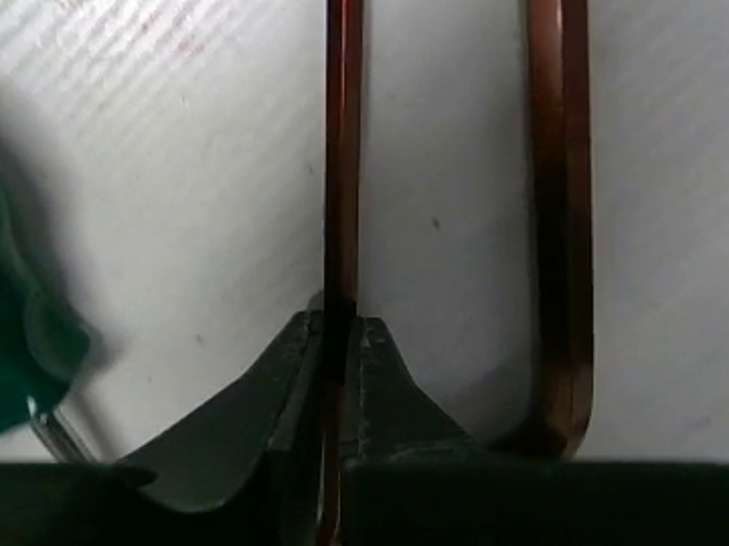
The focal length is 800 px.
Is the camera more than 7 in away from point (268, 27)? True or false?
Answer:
false
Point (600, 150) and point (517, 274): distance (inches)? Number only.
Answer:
1.1
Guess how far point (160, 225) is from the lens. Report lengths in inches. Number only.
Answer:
5.7
